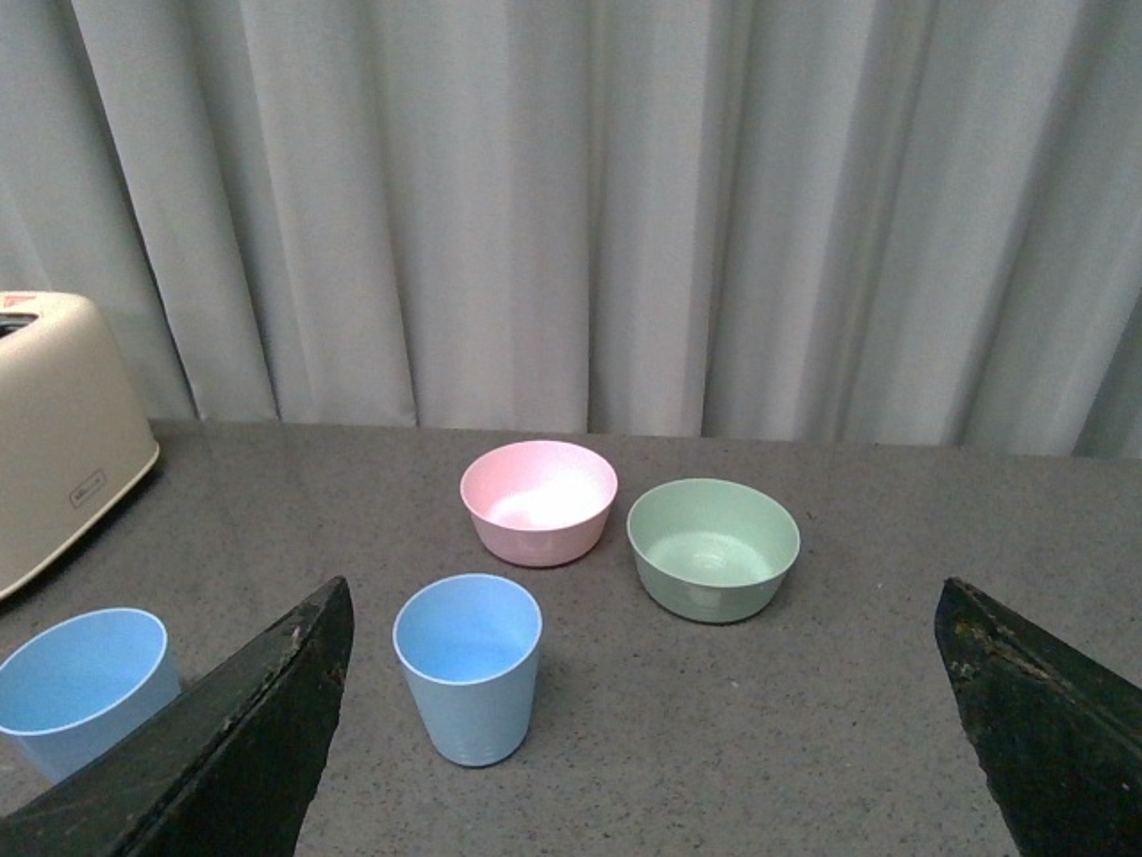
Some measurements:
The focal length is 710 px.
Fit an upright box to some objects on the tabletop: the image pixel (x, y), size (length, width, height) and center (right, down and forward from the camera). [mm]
blue plastic cup: [466, 645], [76, 76, 81], [-55, 137, 387] mm

